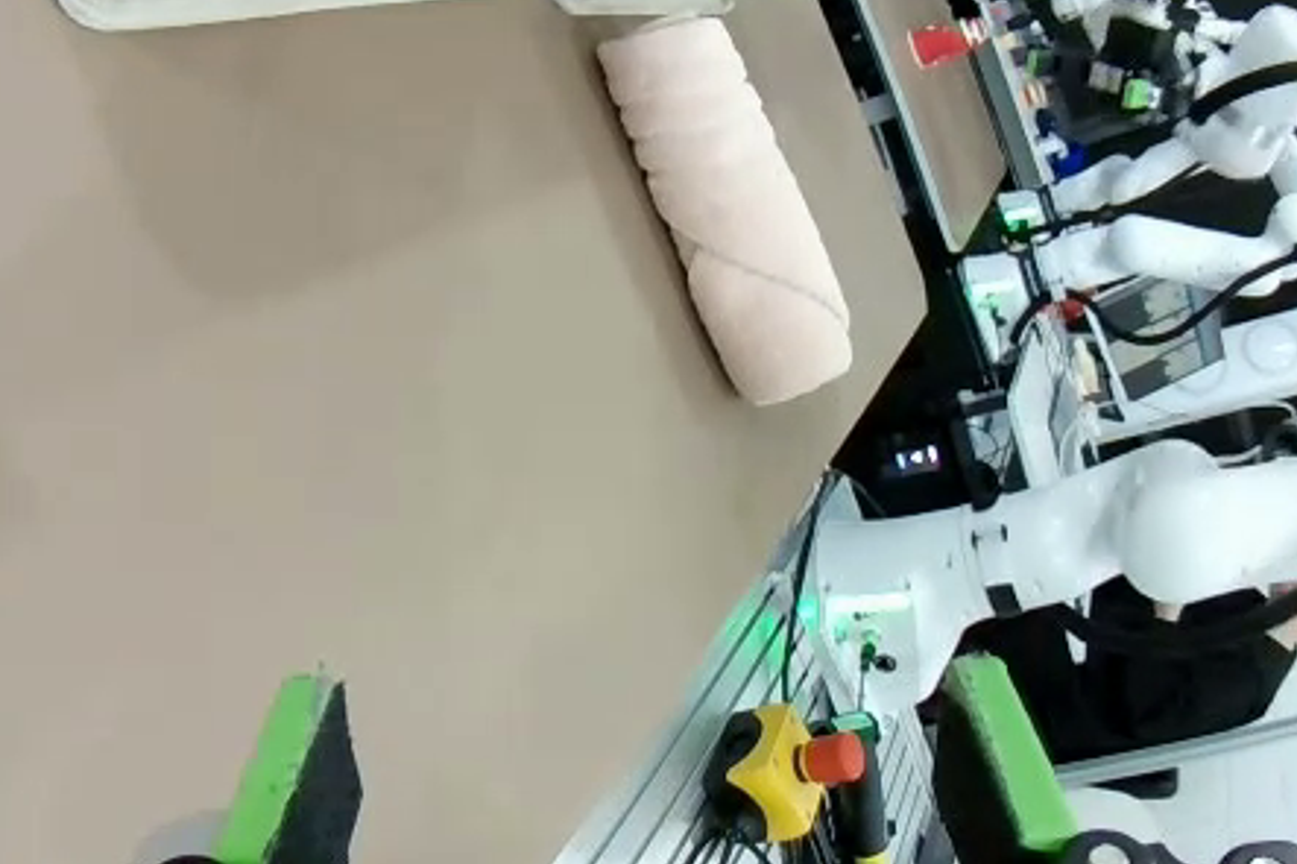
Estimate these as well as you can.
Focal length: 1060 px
how wide would u say the pale peach towel seen at [765, 294] is
Answer in metres.
About 0.071 m, judging by the image.
How long is it, the pale peach towel seen at [765, 294] (metres)?
It's about 0.209 m long.
Estimate how far from the lens the pale peach towel seen at [765, 294] is. Answer in metres.
Depth: 0.552 m.
